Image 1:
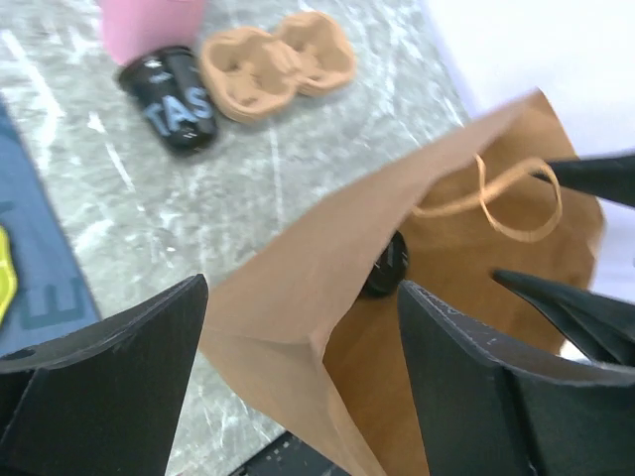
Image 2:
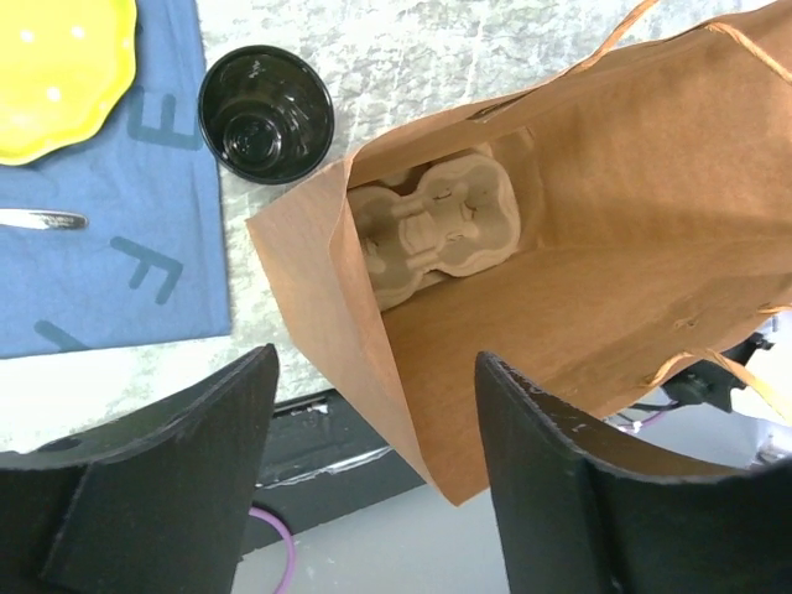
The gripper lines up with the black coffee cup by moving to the left.
